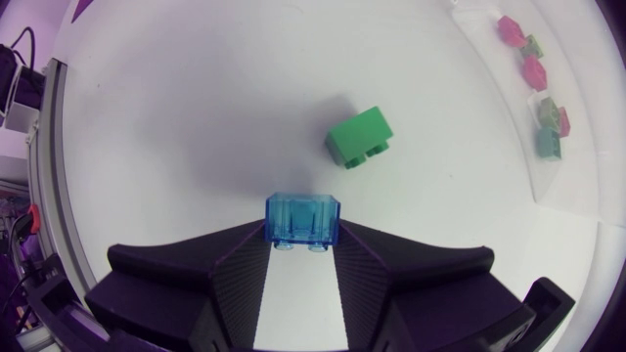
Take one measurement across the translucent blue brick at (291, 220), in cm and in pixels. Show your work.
True span ≈ 3.1 cm
Edge pixels: (265, 219), (338, 224)
Span in the image = √((338 − 265)² + (224 − 219)²) = 73 px
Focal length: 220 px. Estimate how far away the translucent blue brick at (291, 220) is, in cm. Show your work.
Depth = focal length × true span / span in the image = 220 × 3.1 / 73 = 9.3 cm
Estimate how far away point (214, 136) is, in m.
0.146
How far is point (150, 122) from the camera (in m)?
0.148
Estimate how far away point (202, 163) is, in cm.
14.5
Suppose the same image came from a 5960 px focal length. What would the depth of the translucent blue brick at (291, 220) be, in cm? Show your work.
Depth = focal length × true span / span in the image = 5960 × 3.1 / 73 = 253.1 cm
